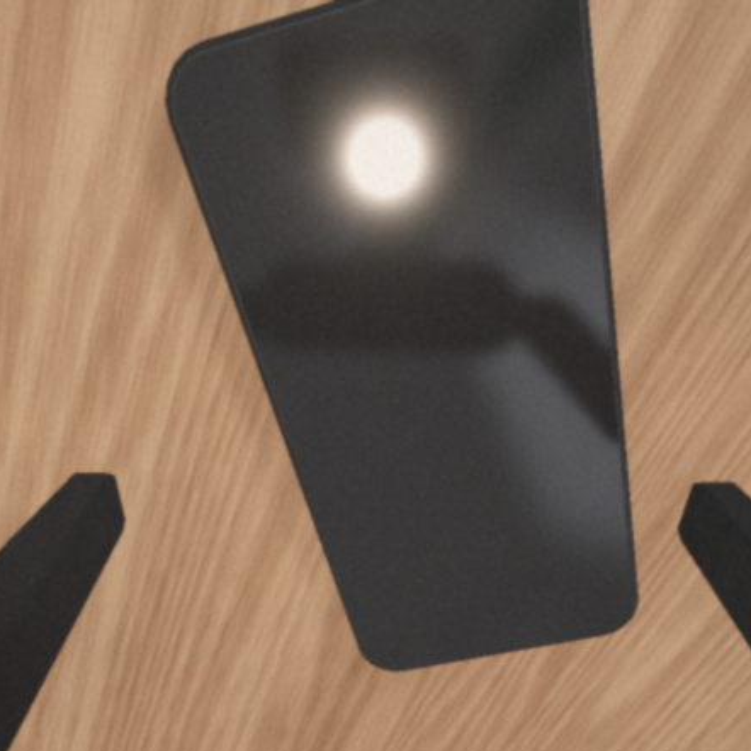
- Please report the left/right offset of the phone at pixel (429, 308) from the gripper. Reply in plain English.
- Around 0.005 metres right.
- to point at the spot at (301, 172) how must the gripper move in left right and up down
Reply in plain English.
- Approximately 0.019 metres left and 0.056 metres up.
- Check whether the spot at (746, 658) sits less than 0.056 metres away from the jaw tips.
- No.
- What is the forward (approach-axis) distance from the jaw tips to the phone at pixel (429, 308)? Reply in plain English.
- About 0.021 metres along the axis.
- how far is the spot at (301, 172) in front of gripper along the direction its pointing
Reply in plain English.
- Something like 0.023 metres.
